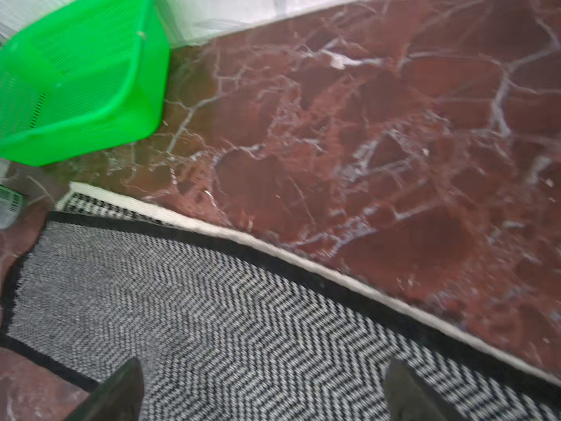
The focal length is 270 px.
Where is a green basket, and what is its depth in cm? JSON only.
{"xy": [72, 91], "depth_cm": 55.4}
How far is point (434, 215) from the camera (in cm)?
26.3
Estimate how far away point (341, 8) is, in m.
0.39
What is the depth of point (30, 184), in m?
0.51
